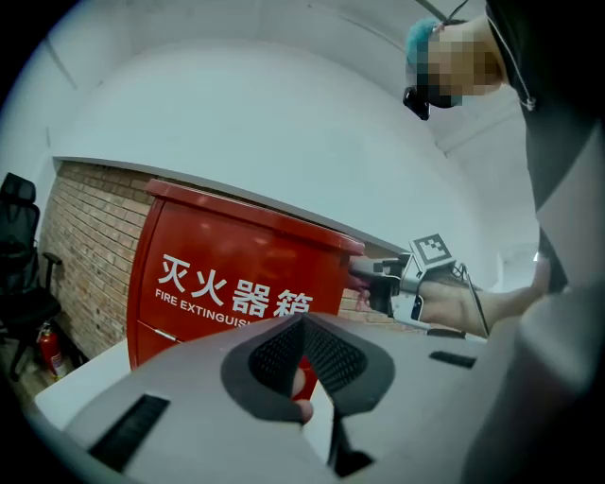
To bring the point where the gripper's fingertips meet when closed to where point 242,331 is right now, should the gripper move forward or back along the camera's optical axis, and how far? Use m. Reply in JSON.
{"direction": "back", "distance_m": 0.031}

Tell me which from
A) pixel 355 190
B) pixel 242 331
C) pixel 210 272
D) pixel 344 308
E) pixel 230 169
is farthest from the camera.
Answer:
pixel 344 308

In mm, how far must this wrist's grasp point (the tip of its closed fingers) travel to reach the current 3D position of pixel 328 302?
101

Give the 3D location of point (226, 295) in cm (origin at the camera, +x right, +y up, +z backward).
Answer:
(-9.9, -7.1, -17.0)

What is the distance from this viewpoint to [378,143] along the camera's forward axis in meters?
0.715

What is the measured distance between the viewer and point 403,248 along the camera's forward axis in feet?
2.167

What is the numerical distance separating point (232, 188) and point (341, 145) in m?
0.563

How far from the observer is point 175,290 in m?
0.154

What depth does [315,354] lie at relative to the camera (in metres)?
0.088

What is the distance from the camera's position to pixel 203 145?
455mm

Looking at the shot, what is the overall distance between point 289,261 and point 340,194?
1.616 ft

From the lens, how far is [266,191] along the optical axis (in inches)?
19.90

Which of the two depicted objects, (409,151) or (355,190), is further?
(409,151)

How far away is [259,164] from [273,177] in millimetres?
78

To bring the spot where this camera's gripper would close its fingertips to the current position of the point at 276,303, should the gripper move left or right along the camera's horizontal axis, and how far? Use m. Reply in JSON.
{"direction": "left", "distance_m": 0.042}

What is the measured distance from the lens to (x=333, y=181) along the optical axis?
0.584 metres

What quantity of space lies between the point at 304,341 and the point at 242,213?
0.165 meters

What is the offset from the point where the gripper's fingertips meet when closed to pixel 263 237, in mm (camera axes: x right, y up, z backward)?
(-60, 59, -78)

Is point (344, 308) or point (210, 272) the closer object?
point (210, 272)

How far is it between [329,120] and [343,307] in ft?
3.288

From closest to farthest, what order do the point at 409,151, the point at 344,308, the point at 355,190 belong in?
1. the point at 355,190
2. the point at 344,308
3. the point at 409,151

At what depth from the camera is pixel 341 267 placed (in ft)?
0.686

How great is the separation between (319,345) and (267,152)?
2.090 feet

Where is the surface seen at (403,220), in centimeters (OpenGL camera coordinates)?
(55.4, 11.7, -68.1)

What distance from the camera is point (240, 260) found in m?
0.179

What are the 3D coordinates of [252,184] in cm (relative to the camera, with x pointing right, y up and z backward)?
(-18.1, 21.4, -49.6)

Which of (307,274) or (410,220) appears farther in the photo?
(410,220)
